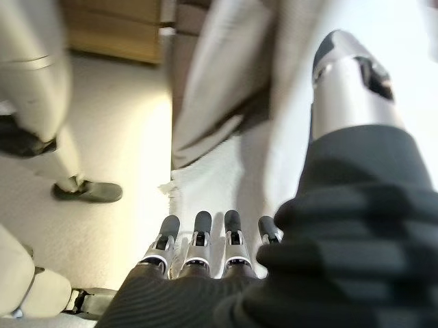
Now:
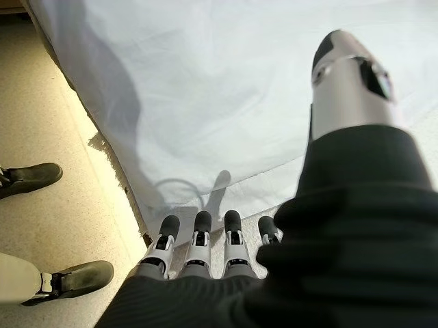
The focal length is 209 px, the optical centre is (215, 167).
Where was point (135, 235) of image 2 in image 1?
hidden
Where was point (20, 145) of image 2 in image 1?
[100, 162]
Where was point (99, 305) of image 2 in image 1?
out of view
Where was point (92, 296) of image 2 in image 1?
hidden
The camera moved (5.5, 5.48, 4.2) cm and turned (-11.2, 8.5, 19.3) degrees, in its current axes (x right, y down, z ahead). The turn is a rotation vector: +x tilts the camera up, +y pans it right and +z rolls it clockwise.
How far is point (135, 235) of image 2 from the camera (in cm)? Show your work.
In image 1: hidden, so can't triangulate
Depth: about 51.7 cm
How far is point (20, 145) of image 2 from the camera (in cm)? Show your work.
In image 1: (100, 162)
Lens distortion: small
Without the rotation = (100, 162) rotated by (11.2, -8.5, -19.3) degrees = (54, 167)
Parallax in x = 54 - 20 = 34 px
Pixels from centre = 54 - 215 = -161 px
Depth = (focal length * move right - pixels from centre * move ahead) / parallax = (209 * 5.5 - (-161) * 4.2) / 34 = (1149.5 - (-676.2)) / 34 = 1825.7 / 34 = 53.7 cm
